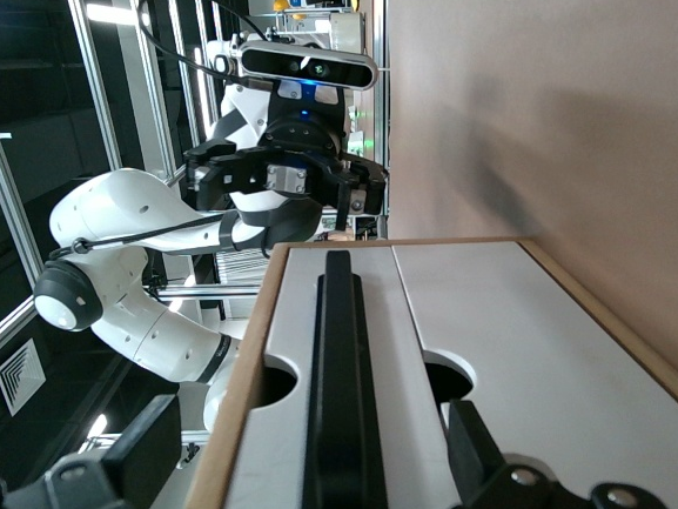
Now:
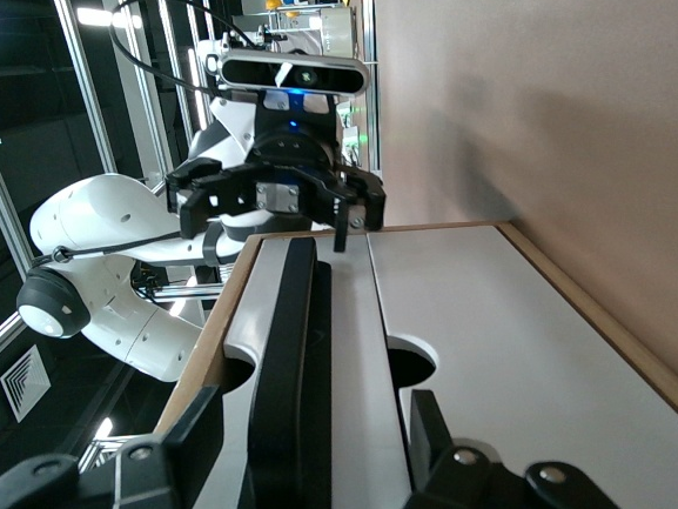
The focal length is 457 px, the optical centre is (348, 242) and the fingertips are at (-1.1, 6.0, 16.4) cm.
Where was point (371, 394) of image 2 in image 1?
[414, 408]
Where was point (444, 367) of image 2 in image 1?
[482, 384]
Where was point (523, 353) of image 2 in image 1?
[557, 372]
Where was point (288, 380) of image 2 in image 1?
[348, 392]
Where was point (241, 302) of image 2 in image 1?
[276, 311]
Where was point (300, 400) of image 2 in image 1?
[362, 413]
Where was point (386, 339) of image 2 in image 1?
[422, 353]
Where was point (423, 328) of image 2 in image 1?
[458, 344]
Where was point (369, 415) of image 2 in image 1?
[414, 428]
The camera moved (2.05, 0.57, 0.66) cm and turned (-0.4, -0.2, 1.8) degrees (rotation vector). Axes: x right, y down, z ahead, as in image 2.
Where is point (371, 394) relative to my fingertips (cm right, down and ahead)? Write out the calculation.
Match in image 1: (414, 408)
Lens distortion: small
Without the rotation = (414, 408) rotated by (0.4, 0.2, -1.8) degrees = (421, 402)
Shift in x = 421 - 371 = 50 px
Pixels from centre = 421 - 348 = 73 px
Depth = (focal length * move right - pixels from centre * move ahead) / shift = (457 * 2.05 - 73 * 0.66) / 50 = (936.85 - 48.18) / 50 = 888.67 / 50 = 17.8 cm
Right of the camera = (x - centre x) * depth / focal length = (371 - 348) * 17.8 / 457 = 0.9 cm
Down from the camera = (y - centre y) * depth / focal length = (394 - 242) * 17.8 / 457 = 5.9 cm
From the fingertips = (right, down, depth) - fingertips = (0.9, 5.9, 17.8) - (-1.1, 6.0, 16.4) = (2.0, -0.1, 1.4) cm
Between the fingers? maybe
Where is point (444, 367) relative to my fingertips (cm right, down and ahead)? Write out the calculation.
Match in image 1: (482, 384)
Lens distortion: small
Without the rotation = (482, 384) rotated by (0.4, 0.2, -1.8) degrees = (488, 376)
Shift in x = 488 - 444 = 44 px
Pixels from centre = 488 - 348 = 140 px
Depth = (focal length * move right - pixels from centre * move ahead) / shift = (457 * 2.05 - 140 * 0.66) / 44 = (936.85 - 92.4) / 44 = 844.45 / 44 = 19.2 cm
Right of the camera = (x - centre x) * depth / focal length = (444 - 348) * 19.2 / 457 = 4.0 cm
Down from the camera = (y - centre y) * depth / focal length = (367 - 242) * 19.2 / 457 = 5.3 cm
From the fingertips = (right, down, depth) - fingertips = (4.0, 5.3, 19.2) - (-1.1, 6.0, 16.4) = (5.1, -0.7, 2.8) cm
Between the fingers? no
